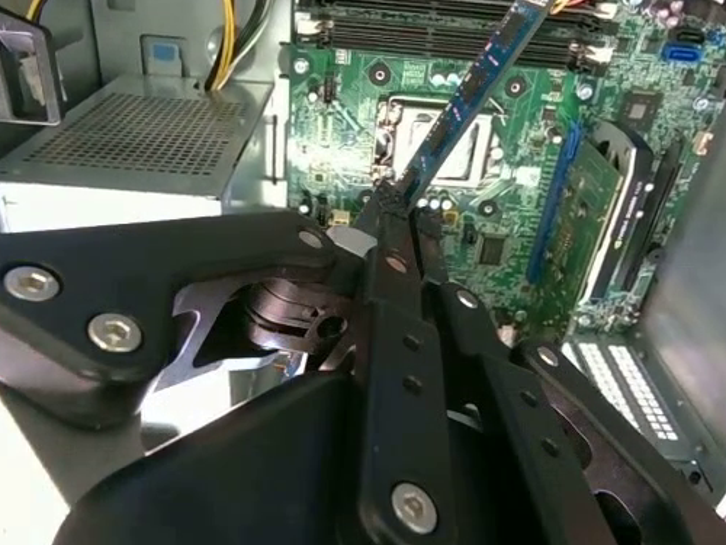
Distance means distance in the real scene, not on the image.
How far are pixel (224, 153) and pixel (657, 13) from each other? 224 mm
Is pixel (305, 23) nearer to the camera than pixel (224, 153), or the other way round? Pixel (224, 153)
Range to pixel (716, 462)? 311 mm
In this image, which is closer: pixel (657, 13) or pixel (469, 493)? Pixel (469, 493)
